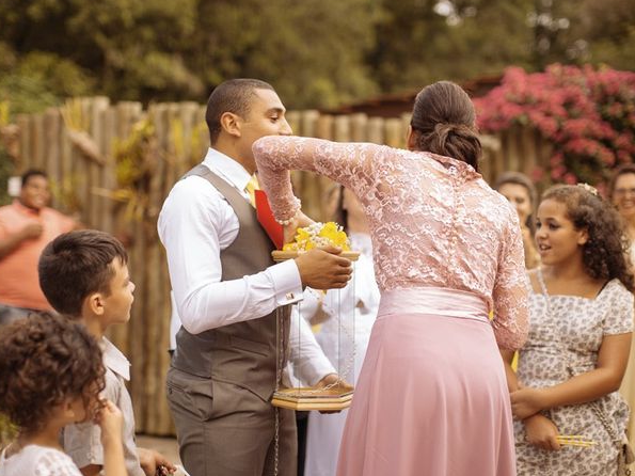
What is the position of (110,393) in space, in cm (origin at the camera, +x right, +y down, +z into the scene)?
(-64, 48, 321)

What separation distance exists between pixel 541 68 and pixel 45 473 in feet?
76.5

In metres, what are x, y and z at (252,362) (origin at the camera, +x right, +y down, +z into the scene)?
(-0.23, 0.44, 3.71)

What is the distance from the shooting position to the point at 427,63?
25598 mm

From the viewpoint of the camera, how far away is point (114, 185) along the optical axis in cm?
930

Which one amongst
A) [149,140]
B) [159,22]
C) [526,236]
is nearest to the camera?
[526,236]

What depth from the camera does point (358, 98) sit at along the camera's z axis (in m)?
22.3

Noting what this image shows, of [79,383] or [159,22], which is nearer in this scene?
[79,383]

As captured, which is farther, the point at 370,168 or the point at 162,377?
the point at 162,377

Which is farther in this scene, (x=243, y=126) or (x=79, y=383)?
(x=243, y=126)

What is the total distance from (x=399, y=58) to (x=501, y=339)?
2286 cm

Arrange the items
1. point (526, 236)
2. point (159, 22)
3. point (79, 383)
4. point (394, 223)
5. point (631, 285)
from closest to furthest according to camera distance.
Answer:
point (79, 383) → point (394, 223) → point (631, 285) → point (526, 236) → point (159, 22)

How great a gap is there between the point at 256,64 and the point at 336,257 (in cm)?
1769

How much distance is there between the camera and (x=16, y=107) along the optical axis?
16.2 meters

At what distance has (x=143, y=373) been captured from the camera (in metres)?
9.33

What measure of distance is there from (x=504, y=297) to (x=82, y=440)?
1494mm

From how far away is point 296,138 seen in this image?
138 inches

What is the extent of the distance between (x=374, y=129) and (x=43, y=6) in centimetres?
1118

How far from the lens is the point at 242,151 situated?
3.89 m

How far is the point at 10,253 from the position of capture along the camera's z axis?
817cm

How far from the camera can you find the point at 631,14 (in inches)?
762

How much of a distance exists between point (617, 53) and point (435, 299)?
57.1 ft

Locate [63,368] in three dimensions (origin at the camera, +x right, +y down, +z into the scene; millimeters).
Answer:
(-695, 358, 2838)
